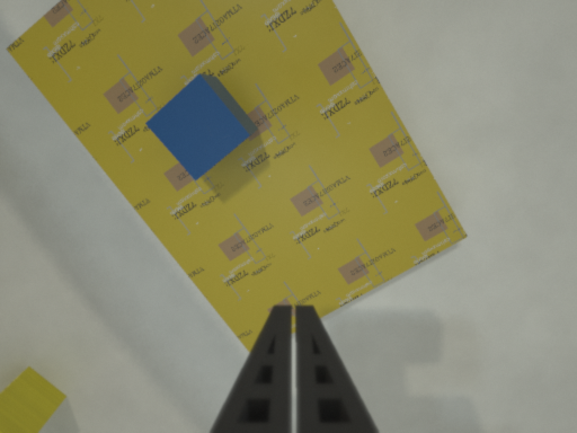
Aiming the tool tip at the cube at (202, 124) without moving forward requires 4.3 centimeters to the left and 4.0 centimeters up.
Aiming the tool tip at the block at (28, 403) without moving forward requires 19.5 centimeters to the left and 16.5 centimeters down.
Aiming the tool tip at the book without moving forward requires 0.6 centimeters to the left and 0.1 centimeters up.
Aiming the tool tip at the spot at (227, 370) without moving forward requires 5.0 centimeters to the left and 15.0 centimeters down.
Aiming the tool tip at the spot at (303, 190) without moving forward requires 0.6 centimeters to the right and 0.1 centimeters up.
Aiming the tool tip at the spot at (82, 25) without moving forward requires 11.1 centimeters to the left and 8.8 centimeters up.
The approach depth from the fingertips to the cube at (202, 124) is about 10.4 centimeters.
